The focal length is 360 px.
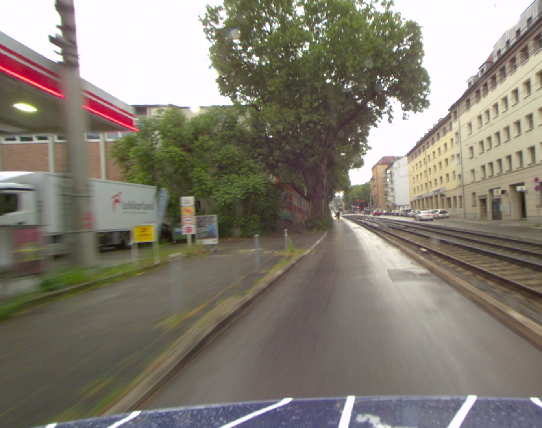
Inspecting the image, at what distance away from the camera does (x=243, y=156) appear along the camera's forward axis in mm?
25598

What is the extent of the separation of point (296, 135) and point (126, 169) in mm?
13973

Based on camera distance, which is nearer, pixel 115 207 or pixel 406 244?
pixel 406 244

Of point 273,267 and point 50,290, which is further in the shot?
point 273,267

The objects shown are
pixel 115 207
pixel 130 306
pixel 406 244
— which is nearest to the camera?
pixel 130 306

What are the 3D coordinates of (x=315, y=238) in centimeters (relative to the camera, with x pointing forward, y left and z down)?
(2240, -300, 154)

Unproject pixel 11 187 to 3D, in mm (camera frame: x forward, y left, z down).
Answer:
(15758, 9128, -975)

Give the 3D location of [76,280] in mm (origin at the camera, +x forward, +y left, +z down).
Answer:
(8968, 4030, 1459)

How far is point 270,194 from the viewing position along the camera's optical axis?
85.0ft

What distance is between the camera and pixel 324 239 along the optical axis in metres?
22.0

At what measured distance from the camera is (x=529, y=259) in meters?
10.9

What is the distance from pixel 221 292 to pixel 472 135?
141ft

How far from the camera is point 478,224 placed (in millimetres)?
33909

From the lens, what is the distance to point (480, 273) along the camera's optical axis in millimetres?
9058

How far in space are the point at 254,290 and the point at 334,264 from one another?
15.3 ft

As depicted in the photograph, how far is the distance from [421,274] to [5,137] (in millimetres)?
13702

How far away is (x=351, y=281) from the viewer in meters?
8.75

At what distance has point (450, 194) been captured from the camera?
57905 mm

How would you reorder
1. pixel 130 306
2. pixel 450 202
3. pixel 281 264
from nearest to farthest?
pixel 130 306
pixel 281 264
pixel 450 202

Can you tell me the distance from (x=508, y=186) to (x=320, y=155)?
66.7 feet

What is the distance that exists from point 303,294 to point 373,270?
11.4 ft

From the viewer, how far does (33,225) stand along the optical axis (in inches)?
642

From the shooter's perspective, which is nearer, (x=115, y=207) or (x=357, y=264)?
(x=357, y=264)
